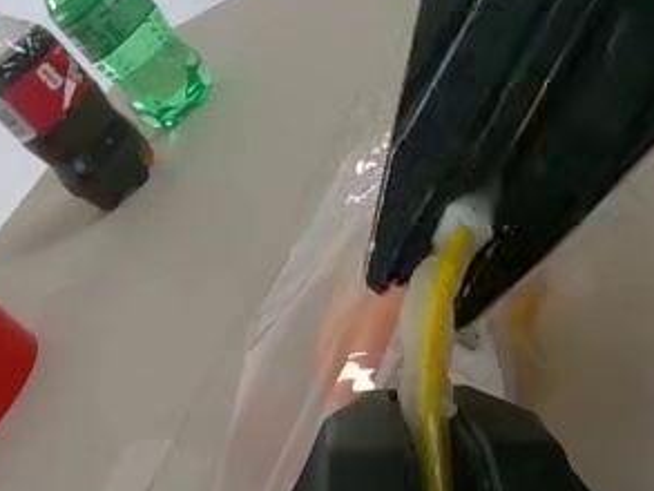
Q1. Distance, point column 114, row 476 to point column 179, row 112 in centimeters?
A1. 35.8 centimeters

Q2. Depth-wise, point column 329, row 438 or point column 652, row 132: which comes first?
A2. point column 329, row 438

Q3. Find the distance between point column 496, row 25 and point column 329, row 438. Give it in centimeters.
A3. 4.8 centimeters

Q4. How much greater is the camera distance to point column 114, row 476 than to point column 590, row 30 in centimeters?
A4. 24.3 centimeters

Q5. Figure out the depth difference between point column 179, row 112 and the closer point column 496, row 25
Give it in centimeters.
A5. 54.8 centimeters

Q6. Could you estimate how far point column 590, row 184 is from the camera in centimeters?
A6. 9.8 centimeters

